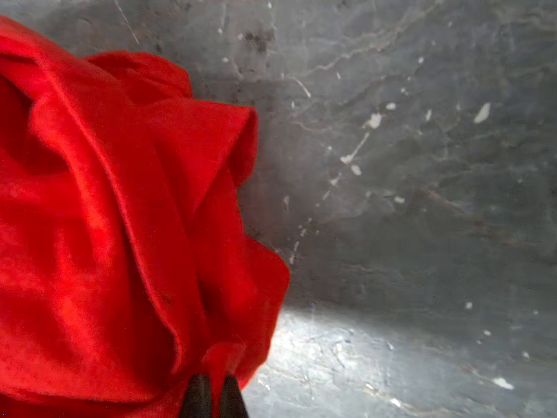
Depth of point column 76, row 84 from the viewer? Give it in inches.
roughly 3.1 in
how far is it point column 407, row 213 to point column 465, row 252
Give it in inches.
roughly 1.0 in
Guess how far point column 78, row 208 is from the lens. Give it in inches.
roughly 3.0 in
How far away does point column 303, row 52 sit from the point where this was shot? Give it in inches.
roughly 5.5 in
